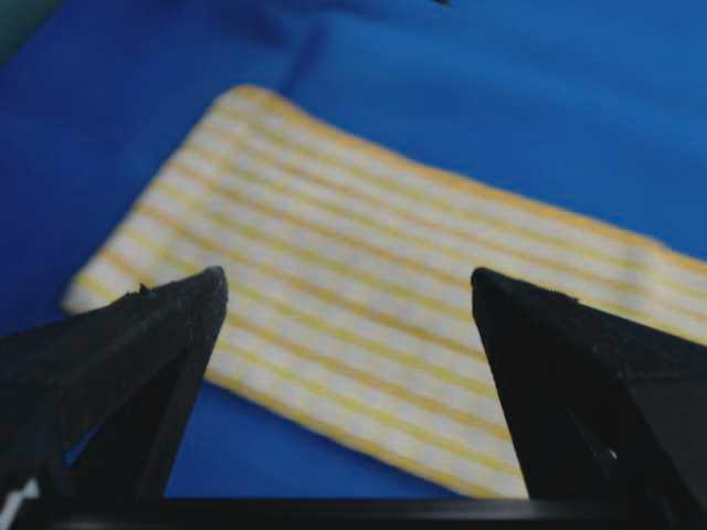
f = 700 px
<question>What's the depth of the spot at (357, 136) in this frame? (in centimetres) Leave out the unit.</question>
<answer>33.4</answer>
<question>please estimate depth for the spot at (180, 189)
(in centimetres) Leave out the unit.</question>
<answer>30.6</answer>
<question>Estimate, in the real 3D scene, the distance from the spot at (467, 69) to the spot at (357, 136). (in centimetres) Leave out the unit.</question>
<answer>7.7</answer>
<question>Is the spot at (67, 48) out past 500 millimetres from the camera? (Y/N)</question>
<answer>N</answer>
